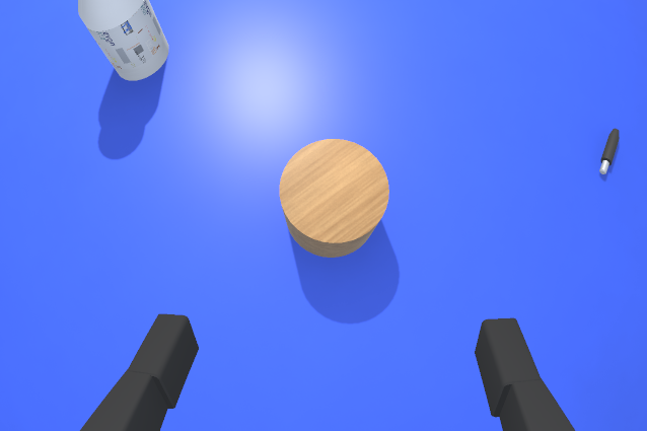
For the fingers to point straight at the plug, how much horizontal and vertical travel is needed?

7.6 in right, 0.5 in up

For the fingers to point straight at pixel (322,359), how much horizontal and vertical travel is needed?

0.6 in left, 3.1 in down

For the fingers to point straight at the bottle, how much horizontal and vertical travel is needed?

5.2 in left, 3.8 in up

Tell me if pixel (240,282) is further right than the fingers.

no

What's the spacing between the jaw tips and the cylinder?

roughly 3.4 in

